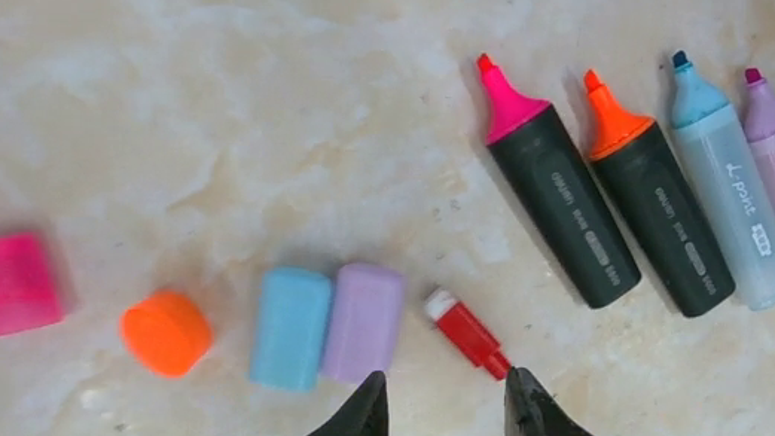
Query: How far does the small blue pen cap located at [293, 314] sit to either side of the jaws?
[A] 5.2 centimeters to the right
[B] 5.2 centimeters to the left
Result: B
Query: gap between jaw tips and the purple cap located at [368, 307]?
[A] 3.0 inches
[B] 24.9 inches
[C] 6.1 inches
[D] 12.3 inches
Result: A
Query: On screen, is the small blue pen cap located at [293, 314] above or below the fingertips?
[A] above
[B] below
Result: A
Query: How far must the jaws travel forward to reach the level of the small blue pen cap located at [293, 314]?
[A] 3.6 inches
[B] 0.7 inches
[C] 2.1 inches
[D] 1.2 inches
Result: C
